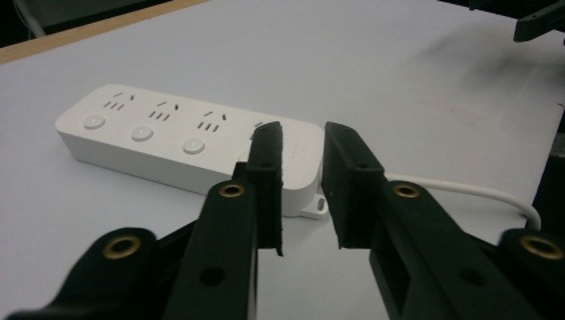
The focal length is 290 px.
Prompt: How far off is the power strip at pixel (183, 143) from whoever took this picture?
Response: 206 mm

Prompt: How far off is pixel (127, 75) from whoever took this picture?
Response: 324 mm

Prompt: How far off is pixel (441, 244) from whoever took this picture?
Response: 58 mm

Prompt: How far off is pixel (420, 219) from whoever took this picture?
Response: 66 mm

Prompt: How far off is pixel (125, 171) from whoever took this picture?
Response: 220 mm

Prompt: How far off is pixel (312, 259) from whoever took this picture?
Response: 182 mm

